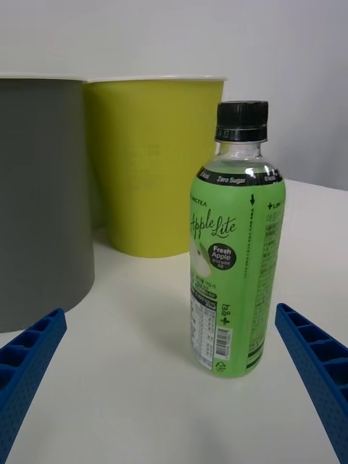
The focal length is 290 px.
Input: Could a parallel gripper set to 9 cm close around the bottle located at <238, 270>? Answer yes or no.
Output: yes
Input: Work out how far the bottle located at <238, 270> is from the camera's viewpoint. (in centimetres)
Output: 18.6
